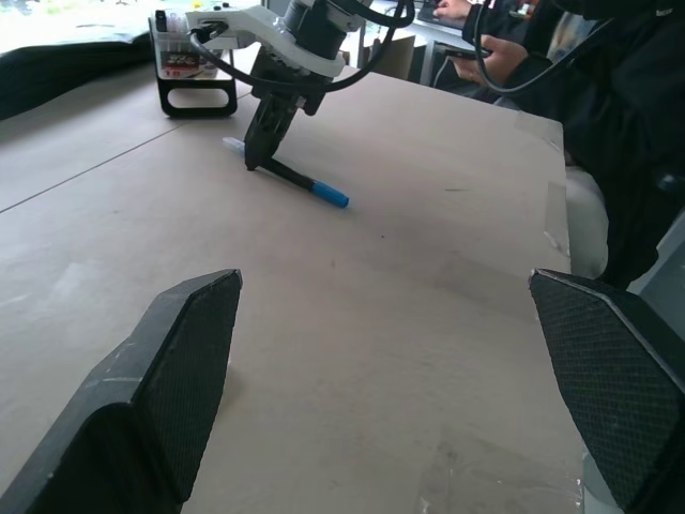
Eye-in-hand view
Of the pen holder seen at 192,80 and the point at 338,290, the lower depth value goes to the point at 338,290.
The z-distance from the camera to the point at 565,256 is 13.7 inches.
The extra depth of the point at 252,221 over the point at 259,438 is 5.1 inches.
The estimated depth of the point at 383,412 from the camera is 8.3 inches.
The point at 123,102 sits 18.3 inches from the camera.
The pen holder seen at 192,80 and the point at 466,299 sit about 13.8 inches from each other.
